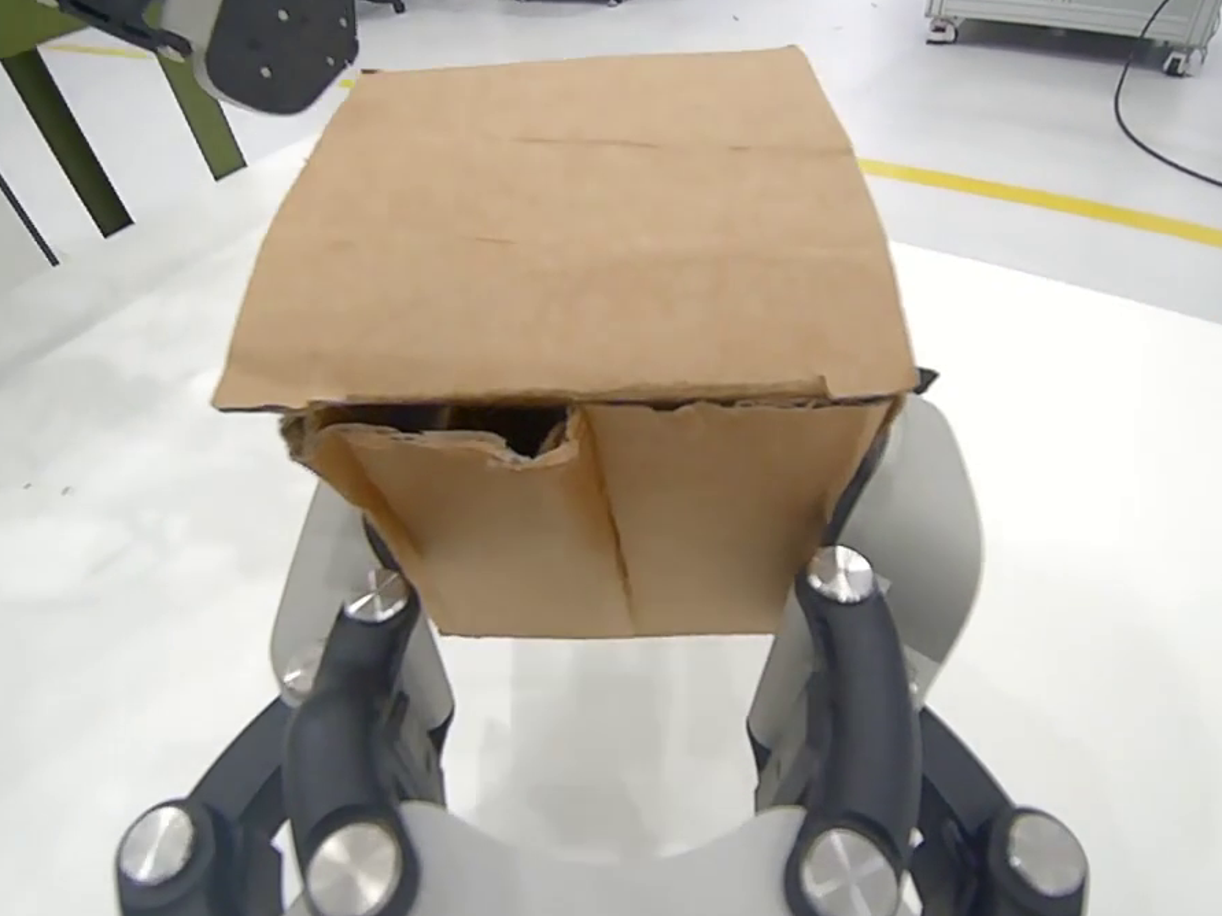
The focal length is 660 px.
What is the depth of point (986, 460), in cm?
24.6
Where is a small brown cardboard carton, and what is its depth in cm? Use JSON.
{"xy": [580, 324], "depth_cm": 7.7}
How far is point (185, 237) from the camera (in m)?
0.44
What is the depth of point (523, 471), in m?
0.08
